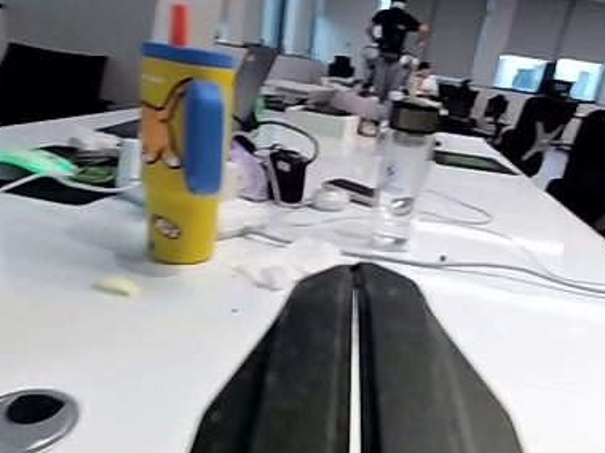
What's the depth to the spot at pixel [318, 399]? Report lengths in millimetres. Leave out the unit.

59

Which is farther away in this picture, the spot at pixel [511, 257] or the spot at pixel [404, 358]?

spot at pixel [511, 257]

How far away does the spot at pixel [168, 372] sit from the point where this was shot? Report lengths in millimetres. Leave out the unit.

334

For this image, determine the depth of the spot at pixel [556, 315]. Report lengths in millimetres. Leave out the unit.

494

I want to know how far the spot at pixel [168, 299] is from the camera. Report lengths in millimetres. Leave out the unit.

439

